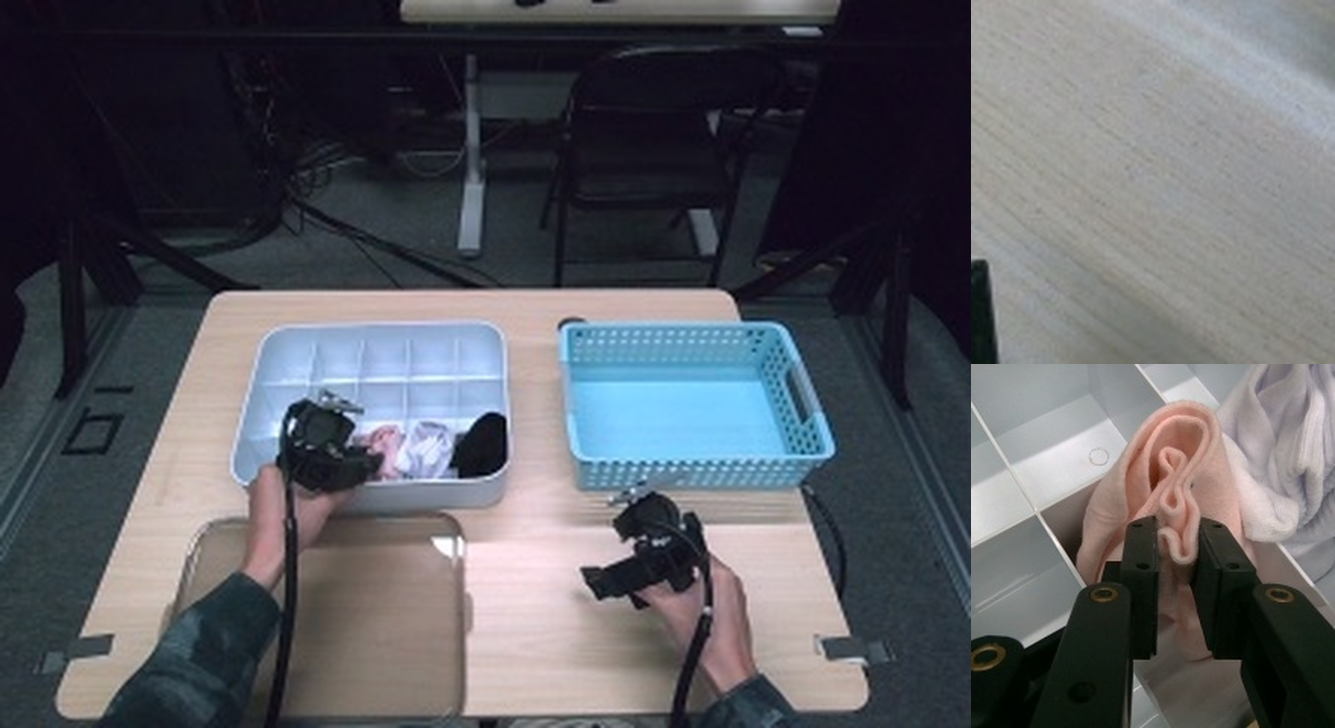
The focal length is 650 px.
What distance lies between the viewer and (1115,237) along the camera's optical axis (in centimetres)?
12.2

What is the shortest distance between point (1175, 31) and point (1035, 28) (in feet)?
0.09

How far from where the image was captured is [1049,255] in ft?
0.40

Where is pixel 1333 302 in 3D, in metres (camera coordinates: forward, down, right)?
(0.112, 0.022, 0.032)

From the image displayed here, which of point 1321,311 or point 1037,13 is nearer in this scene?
point 1321,311

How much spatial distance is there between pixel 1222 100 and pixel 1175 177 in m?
0.02

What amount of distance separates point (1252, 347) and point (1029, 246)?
4.6 cm

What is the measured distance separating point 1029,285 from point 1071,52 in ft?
0.15

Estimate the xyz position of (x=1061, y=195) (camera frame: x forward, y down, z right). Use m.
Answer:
(0.126, 0.003, -0.017)

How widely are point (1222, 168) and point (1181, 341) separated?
3.3 centimetres

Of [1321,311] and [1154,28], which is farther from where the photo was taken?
[1154,28]

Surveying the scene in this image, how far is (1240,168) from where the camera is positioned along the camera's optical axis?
0.12 m

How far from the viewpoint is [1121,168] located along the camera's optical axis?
12.6 cm

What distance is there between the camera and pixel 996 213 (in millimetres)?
127

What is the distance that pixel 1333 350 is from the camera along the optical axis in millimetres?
109

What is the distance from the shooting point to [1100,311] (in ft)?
0.39

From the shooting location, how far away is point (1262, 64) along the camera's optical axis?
5.00 inches

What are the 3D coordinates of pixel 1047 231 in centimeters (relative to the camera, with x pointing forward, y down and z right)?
(12.5, 0.9, -1.9)

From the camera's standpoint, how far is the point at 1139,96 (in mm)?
129
